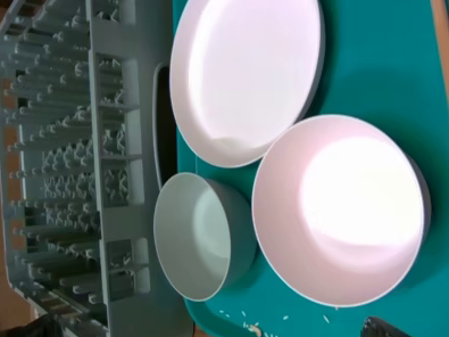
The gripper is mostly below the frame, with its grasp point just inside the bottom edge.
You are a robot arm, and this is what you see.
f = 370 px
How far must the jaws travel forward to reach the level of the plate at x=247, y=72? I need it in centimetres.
Around 28.0 centimetres to go.
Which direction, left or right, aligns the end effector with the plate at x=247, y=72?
Right, that's it.
